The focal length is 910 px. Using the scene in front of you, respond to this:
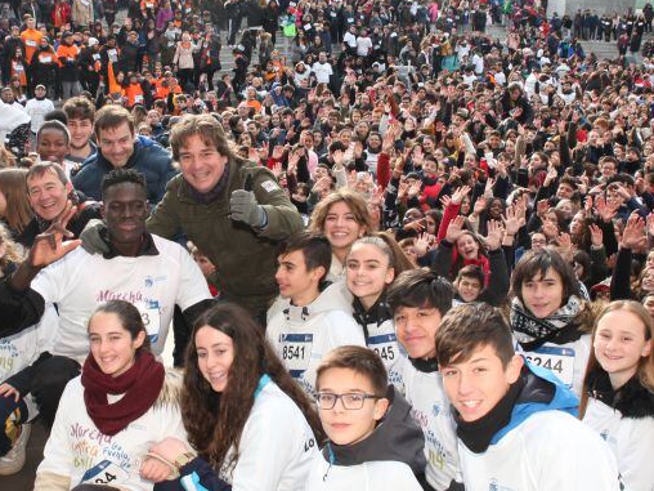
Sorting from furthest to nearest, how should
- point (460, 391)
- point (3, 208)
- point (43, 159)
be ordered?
point (43, 159) > point (3, 208) > point (460, 391)

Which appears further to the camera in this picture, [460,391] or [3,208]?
[3,208]

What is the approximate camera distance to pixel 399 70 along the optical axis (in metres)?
23.3

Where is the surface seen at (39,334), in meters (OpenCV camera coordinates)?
(-1.44, 0.44, 4.50)

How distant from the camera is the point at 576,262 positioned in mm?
6814

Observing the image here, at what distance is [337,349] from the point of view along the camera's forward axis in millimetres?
2847

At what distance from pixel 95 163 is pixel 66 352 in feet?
5.18

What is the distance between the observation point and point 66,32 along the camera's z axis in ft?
61.1

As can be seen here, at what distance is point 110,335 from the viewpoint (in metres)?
3.45

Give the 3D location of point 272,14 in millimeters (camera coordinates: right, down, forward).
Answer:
(-1468, -6166, 24270)

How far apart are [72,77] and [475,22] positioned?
17574mm

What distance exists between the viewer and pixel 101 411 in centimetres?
351

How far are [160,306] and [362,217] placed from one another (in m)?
1.07

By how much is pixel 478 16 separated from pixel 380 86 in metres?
14.4

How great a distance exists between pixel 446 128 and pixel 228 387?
1288 centimetres

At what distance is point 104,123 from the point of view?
5191 millimetres

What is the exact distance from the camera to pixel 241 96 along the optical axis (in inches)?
797

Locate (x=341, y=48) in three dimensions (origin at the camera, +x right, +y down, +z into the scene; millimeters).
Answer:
(398, -5356, 24703)

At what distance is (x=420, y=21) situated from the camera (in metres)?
29.3

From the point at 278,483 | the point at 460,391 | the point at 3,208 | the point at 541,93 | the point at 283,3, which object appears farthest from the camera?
the point at 283,3

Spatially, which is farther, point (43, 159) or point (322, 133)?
point (322, 133)

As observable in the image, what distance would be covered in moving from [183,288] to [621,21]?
3108 cm

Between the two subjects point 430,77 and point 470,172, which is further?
point 430,77
